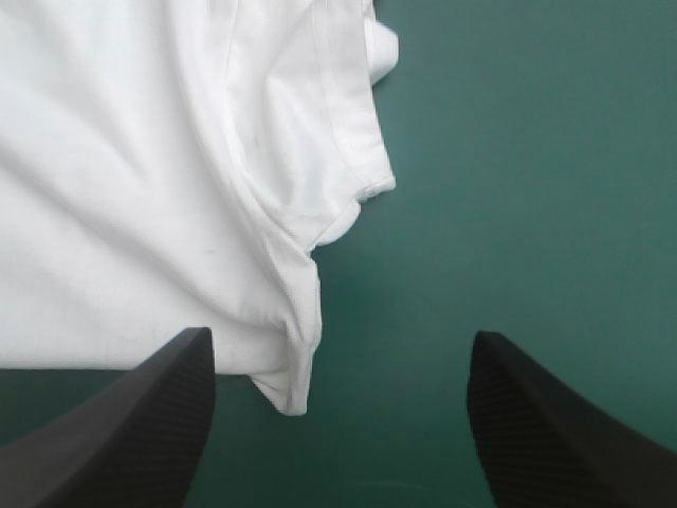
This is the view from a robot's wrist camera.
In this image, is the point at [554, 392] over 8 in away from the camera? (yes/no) no
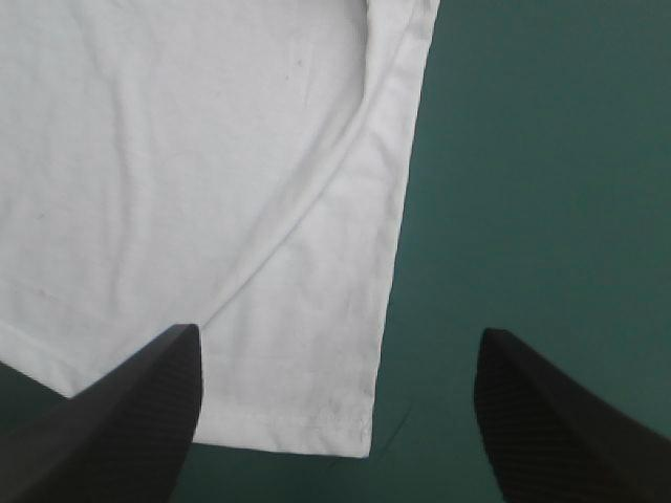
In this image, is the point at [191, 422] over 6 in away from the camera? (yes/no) no
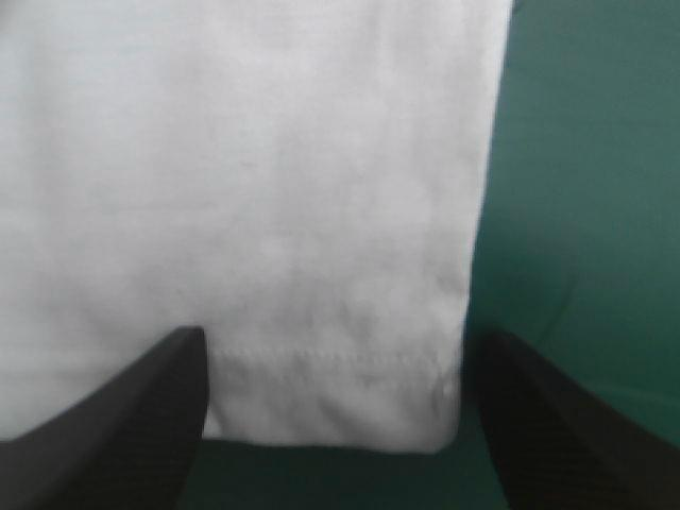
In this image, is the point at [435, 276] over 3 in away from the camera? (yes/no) yes
